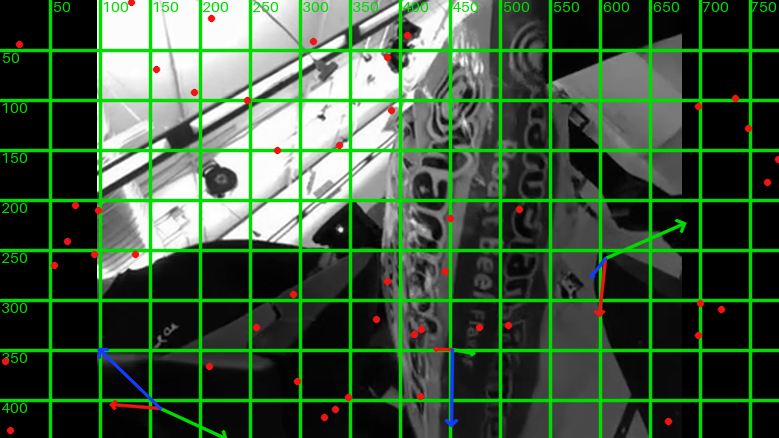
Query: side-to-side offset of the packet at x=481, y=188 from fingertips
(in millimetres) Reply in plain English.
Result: The arm's lateral step to align the jaws with the packet at x=481, y=188 is 2 mm left.
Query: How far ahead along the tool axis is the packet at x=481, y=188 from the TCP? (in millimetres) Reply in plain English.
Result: Depth-wise, along the approach, the packet at x=481, y=188 lies in front of the fingers by 6 mm.
